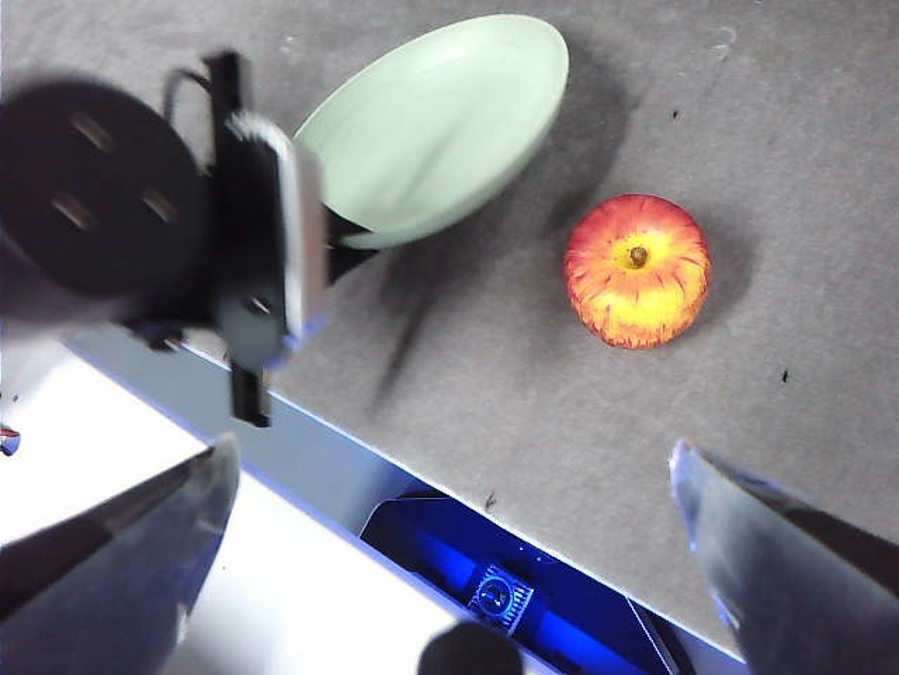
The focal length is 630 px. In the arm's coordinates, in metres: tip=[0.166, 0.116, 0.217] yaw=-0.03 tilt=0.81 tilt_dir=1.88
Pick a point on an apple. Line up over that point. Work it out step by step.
Apple: at (635, 272)
Spot straight below the gripper: (595, 536)
Error right in the image: about 0.035 m
Error up in the image: about 0.109 m
Image right, in the arm's axes = (cos(yaw), sin(yaw)) = (cos(-0.03), sin(-0.03)) = (1.000, -0.030)
Image up, in the arm's axes = (-sin(yaw), cos(yaw)) = (0.030, 1.000)
Move = error right * image right + error up * image up = 0.035 * (1.000, -0.030) + 0.109 * (0.030, 1.000) = (0.038, 0.108) m
New position = tip + move = (0.166, 0.116) + (0.038, 0.108) = (0.204, 0.224) m
Distance to move = sqrt(0.038^2 + 0.108^2) = 0.114 m
Lined up before the move (within 0.02 m)? 0.114 >= 0.02, so no
